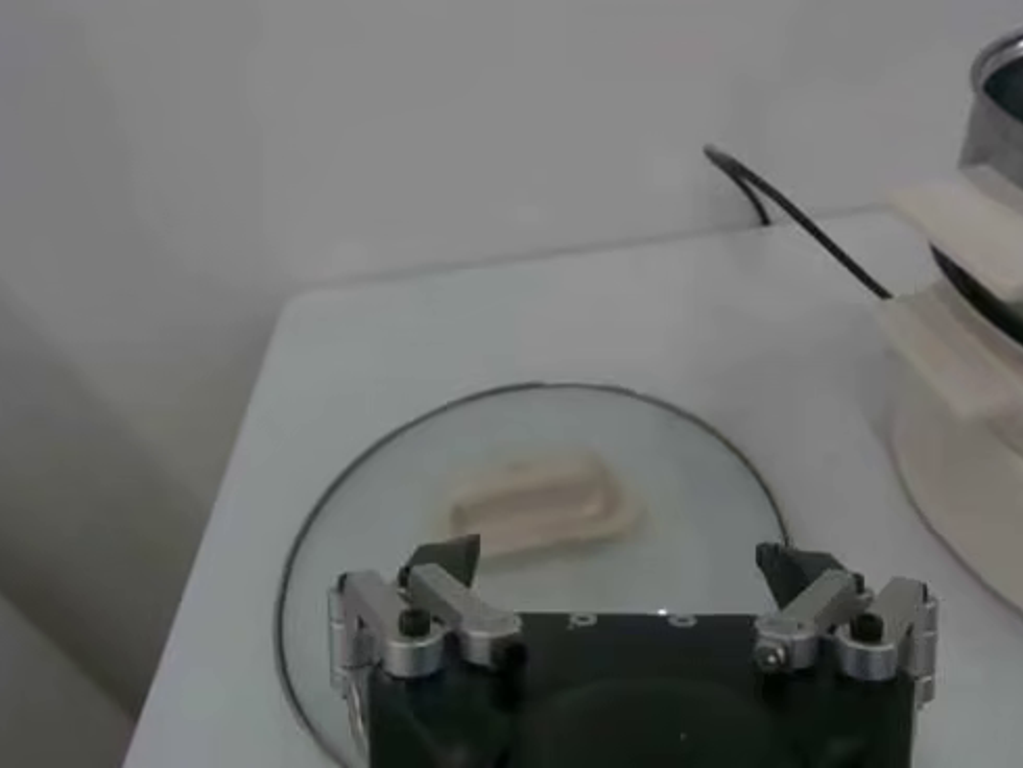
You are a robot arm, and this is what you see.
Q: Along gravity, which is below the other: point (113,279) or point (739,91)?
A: point (113,279)
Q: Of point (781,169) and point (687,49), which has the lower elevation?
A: point (781,169)
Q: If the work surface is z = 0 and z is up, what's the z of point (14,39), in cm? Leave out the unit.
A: 22.0
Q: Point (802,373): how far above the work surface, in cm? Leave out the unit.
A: 0.0
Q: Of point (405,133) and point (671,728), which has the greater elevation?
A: point (671,728)
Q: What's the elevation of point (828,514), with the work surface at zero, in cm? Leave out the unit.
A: 0.0
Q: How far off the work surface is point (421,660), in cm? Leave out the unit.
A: 19.1
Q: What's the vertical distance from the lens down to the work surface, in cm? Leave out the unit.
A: 30.1
